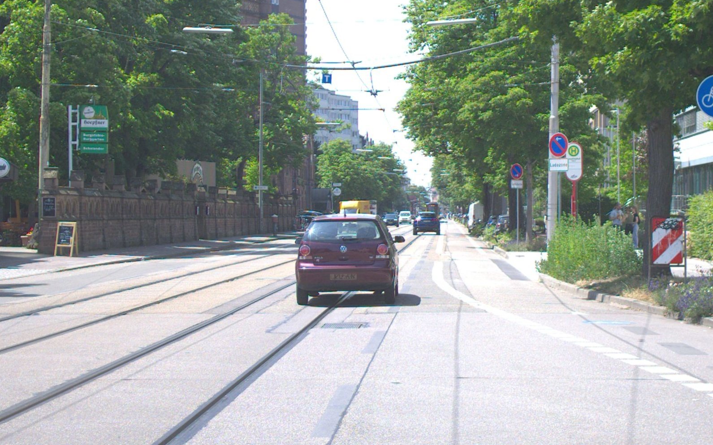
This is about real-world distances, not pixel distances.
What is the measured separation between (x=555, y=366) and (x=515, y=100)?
43492mm

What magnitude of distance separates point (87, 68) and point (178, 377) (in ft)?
151

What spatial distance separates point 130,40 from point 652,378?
5062cm

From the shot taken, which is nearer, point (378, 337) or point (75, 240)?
point (378, 337)

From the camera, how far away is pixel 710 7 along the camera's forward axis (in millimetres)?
20068

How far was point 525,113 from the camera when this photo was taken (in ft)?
191

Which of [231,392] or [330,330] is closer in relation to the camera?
[231,392]

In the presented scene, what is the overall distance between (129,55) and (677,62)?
45211mm

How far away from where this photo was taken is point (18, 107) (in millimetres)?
64531

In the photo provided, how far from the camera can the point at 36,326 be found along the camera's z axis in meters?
21.3

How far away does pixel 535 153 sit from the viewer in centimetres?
6173

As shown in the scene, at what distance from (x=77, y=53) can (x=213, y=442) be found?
48485 mm

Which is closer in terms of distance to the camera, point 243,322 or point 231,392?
point 231,392

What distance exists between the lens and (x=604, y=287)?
29.7 m

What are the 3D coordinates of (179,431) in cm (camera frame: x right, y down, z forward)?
(-124, 146, 1083)

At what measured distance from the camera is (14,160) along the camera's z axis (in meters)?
46.4

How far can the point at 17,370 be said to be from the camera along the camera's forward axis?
15.2m

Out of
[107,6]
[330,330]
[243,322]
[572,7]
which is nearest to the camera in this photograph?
[330,330]

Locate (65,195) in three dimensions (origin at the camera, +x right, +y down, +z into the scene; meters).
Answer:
(-9.60, -0.87, 50.80)

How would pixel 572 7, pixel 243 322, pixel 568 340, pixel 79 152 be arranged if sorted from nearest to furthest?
pixel 568 340 → pixel 243 322 → pixel 572 7 → pixel 79 152

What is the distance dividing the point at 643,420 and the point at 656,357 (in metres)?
5.03

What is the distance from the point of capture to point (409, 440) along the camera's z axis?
10150 millimetres

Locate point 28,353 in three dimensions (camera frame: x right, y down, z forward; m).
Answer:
(-3.63, 1.45, 17.04)
